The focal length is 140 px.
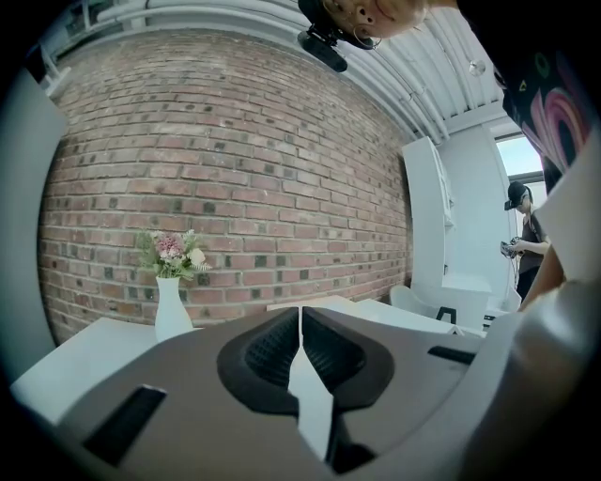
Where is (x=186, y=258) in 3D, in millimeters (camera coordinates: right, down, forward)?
(-268, 50, 288)

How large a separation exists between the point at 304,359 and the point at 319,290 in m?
0.35

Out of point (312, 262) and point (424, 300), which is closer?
point (312, 262)

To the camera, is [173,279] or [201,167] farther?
[201,167]

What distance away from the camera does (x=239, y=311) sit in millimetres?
465

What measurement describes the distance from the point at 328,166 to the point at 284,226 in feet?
1.32

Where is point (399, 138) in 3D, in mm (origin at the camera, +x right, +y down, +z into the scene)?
(1128, -1112, 1190)

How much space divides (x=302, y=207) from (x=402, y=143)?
1607mm

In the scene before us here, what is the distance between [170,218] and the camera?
0.37 meters

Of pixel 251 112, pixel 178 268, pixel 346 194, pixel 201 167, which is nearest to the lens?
pixel 178 268

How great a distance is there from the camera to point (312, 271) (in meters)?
0.61

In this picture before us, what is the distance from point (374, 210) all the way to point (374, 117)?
96.2 centimetres

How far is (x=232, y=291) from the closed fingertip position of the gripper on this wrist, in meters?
0.44

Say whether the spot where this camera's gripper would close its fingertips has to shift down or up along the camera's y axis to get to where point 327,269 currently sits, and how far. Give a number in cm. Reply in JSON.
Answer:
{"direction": "down", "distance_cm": 9.2}

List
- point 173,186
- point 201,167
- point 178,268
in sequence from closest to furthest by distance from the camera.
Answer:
point 178,268
point 173,186
point 201,167

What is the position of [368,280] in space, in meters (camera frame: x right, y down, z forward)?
(0.427, 0.258, 0.794)

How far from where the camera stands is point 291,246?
0.57 m

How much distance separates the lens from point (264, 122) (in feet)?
1.71

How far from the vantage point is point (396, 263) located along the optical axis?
96.8cm

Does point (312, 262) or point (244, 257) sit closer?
point (244, 257)

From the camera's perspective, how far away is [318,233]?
63.1 cm

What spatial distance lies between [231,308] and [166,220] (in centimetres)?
37.6

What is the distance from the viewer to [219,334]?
5.9 cm

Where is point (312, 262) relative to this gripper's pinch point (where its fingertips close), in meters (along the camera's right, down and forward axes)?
(0.053, 0.053, 0.501)

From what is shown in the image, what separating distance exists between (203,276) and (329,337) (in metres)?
0.49

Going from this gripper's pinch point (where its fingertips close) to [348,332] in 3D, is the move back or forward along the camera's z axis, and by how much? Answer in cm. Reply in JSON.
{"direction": "back", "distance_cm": 4.8}

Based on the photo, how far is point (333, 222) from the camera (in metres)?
0.67
